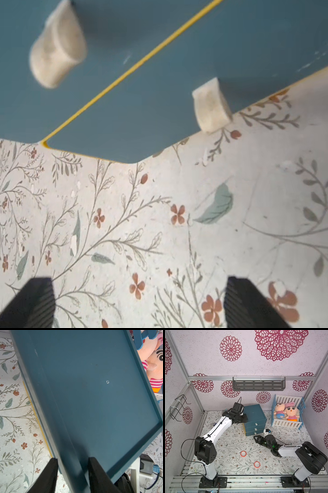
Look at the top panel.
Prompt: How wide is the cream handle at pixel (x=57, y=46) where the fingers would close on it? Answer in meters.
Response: I'd put it at 0.019 m.

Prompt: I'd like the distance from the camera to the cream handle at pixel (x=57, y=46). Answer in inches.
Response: 3.2 in.

